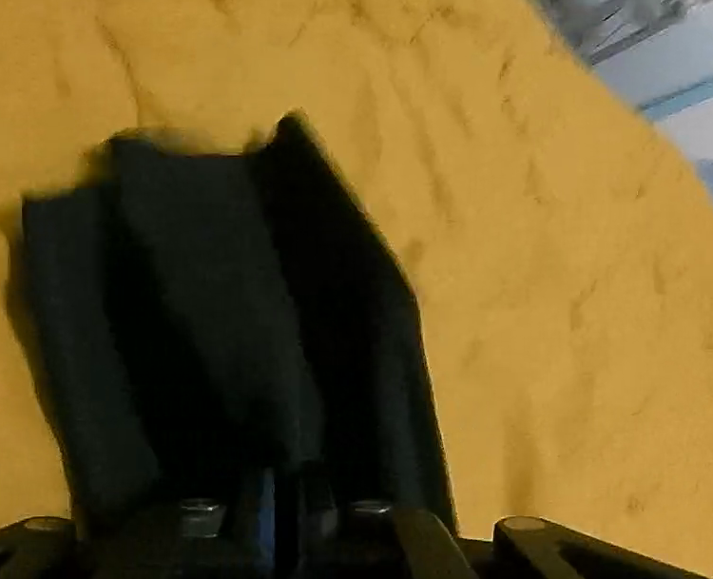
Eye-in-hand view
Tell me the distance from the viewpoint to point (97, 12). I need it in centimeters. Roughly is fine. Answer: 19 cm
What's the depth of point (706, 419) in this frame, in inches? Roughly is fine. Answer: 35 in
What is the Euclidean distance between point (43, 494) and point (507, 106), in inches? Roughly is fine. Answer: 16 in
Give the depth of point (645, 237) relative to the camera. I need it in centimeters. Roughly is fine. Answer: 77 cm
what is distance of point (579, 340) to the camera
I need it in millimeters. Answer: 466 mm
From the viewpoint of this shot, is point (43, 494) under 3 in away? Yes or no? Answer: no
